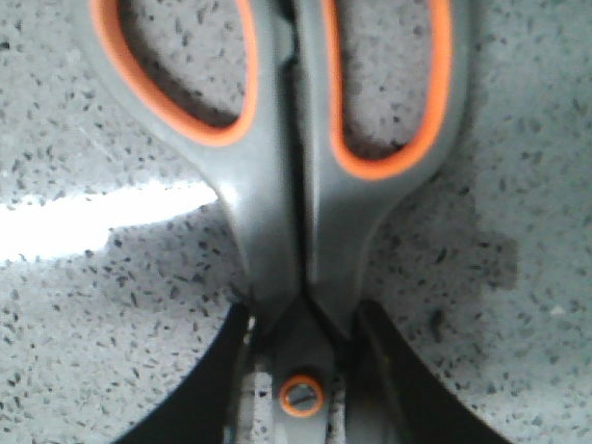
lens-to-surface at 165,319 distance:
128 millimeters.
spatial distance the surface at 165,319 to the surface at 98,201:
33 millimeters.
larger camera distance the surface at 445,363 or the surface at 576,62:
The surface at 445,363.
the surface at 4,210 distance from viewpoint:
122 millimeters.
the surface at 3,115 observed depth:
116 millimeters.
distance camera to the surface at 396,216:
119 millimeters.
